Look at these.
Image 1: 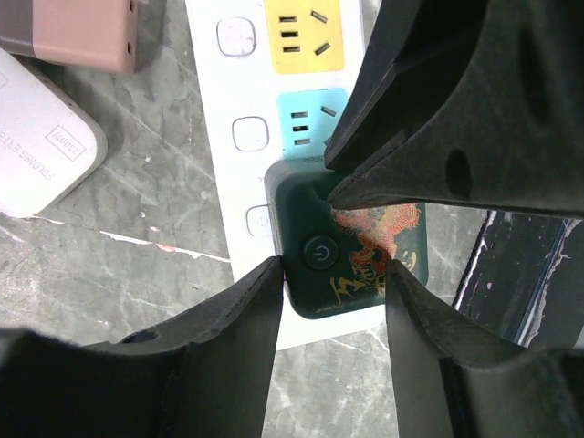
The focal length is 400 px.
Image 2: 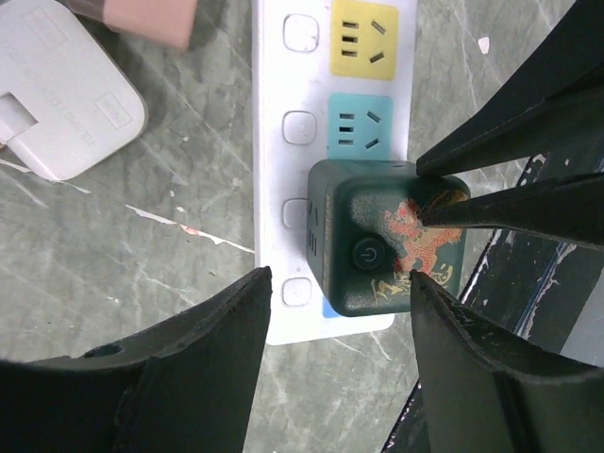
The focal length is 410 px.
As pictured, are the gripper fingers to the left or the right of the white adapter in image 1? right
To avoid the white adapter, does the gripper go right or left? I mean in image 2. right
